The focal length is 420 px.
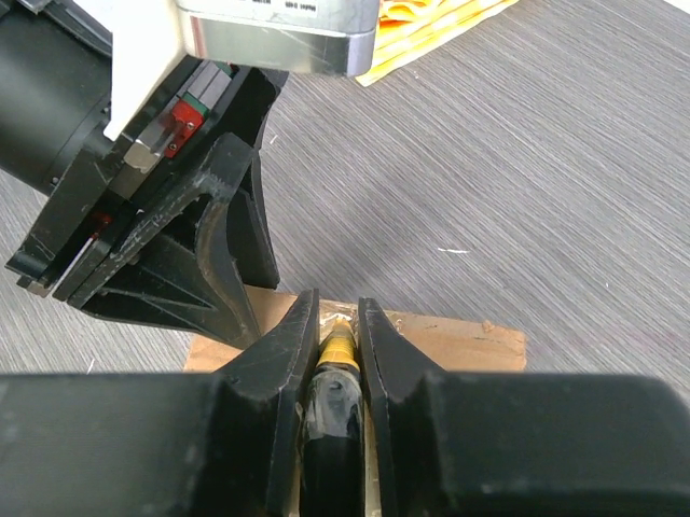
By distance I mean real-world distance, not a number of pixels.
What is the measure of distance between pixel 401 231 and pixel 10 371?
32.4 cm

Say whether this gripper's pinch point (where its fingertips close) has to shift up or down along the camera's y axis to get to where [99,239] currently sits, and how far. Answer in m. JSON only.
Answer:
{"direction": "up", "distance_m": 0.024}

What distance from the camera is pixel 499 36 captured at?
1.312 feet

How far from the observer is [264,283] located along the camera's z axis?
21.7 centimetres

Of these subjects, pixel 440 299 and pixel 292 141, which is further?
pixel 292 141

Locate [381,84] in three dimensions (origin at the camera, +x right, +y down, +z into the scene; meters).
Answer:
(0.032, -0.162, 0.392)

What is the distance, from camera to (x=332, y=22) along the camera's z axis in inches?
3.33

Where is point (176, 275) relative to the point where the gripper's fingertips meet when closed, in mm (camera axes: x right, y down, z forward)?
(-64, -11, 15)

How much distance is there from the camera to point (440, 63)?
1.295ft

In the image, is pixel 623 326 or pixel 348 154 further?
pixel 348 154

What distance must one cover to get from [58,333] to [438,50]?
1.358 feet

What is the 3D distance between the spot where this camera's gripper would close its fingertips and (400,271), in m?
0.179

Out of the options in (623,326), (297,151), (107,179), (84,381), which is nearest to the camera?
(84,381)

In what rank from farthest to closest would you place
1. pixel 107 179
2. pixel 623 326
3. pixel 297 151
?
pixel 297 151
pixel 623 326
pixel 107 179

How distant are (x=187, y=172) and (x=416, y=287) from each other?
0.743 ft

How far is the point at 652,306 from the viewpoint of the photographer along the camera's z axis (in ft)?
0.968

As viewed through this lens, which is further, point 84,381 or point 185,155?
point 185,155

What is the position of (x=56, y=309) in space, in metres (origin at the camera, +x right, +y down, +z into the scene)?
(-0.236, 0.042, 0.339)

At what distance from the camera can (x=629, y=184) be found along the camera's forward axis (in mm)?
331

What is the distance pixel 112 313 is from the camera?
0.549 ft

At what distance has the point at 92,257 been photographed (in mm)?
136

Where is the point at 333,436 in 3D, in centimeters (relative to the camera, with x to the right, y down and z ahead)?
(-0.2, 3.4, 8.0)

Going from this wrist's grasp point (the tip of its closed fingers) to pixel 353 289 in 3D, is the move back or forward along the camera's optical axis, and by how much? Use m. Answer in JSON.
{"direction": "forward", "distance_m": 0.172}

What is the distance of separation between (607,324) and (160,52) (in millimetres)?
316

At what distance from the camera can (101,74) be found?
12.1 centimetres

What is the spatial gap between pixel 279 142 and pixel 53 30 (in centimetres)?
26.5
